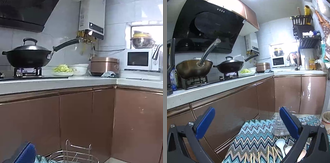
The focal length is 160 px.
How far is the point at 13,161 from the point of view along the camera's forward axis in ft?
0.264

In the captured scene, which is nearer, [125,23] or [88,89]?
[88,89]

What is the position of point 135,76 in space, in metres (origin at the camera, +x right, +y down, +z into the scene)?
(0.596, -0.056, 1.660)

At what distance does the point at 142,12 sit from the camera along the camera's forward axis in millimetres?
1612

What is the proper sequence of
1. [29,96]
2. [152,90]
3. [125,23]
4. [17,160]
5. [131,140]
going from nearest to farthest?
[17,160]
[29,96]
[152,90]
[131,140]
[125,23]

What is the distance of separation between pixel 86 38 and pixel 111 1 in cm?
69.4

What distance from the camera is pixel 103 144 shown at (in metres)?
1.147

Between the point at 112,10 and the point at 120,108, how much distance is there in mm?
1320

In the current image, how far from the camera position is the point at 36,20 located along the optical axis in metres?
1.156

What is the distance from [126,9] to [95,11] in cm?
41.0

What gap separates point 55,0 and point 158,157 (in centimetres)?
147.0

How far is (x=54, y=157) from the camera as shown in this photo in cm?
75.2

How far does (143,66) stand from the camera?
1.582m

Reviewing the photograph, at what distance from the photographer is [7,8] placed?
35.38 inches

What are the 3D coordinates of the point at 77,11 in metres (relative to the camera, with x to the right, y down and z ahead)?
(-0.062, -0.798, 1.638)

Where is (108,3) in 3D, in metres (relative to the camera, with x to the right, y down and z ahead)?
(0.328, -1.071, 1.887)

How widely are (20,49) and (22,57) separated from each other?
0.054 m

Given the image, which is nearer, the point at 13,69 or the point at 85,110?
the point at 85,110

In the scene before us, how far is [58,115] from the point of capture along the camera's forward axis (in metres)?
0.770

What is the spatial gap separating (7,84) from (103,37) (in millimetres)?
1479

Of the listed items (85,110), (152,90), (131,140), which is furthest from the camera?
(131,140)

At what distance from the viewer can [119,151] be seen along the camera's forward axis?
122.0 centimetres

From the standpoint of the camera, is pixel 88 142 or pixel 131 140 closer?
pixel 88 142
